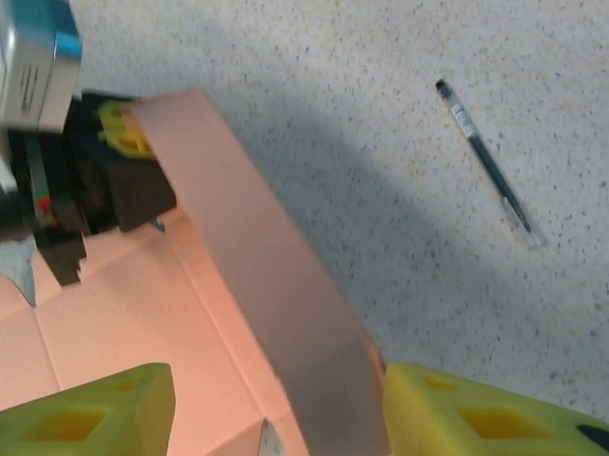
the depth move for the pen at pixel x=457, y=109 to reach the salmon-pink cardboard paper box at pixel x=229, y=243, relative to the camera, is closer
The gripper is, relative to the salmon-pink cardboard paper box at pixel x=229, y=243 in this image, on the right.
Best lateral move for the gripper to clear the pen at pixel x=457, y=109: left.
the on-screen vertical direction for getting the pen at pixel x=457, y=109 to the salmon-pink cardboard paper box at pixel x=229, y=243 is down
